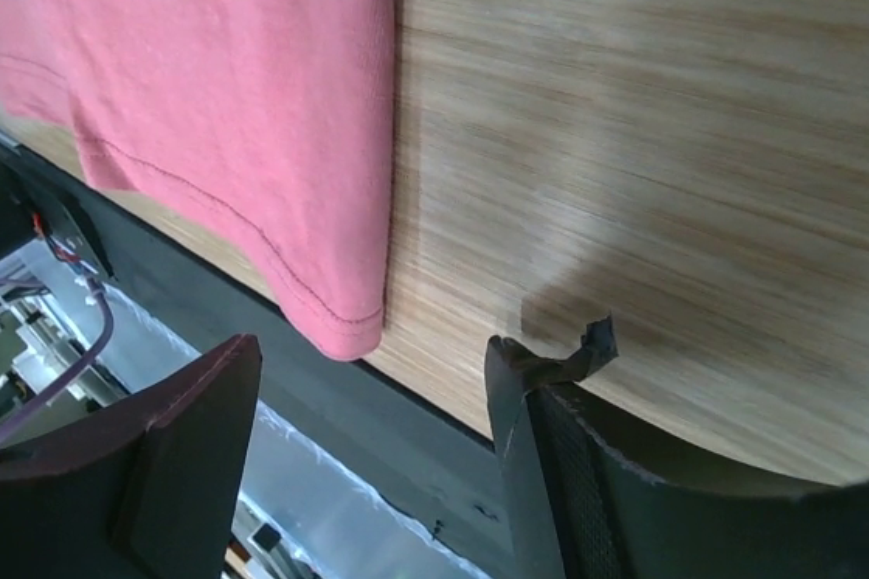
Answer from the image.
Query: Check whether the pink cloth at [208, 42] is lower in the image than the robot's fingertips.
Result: No.
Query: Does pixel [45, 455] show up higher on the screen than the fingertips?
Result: No.
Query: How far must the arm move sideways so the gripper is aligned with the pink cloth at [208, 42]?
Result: Left by 1.6 in.
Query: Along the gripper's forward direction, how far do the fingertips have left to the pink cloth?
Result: 2.4 in.
